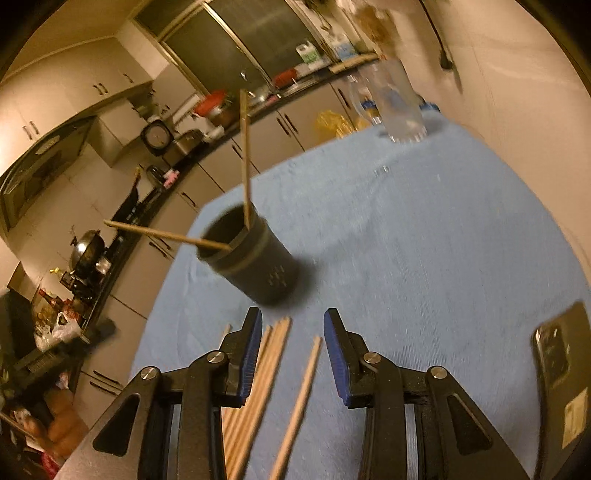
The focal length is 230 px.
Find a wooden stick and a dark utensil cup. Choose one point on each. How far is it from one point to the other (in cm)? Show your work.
Wooden stick: at (208, 244), depth ≈ 23.3 cm
Dark utensil cup: at (257, 265), depth ≈ 22.3 cm
Difference across the image ≈ 6.0 cm
Depth difference = 23.3 − 22.3 = 1.0 cm
Straight-line distance = √(difference across the image² + depth difference²) = √(6.0² + 1.0²) = 6.1 cm
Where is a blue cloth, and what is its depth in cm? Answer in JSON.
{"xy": [436, 255], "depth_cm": 18.9}
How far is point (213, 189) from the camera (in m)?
1.572
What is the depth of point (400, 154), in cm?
31.4
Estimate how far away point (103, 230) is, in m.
1.172
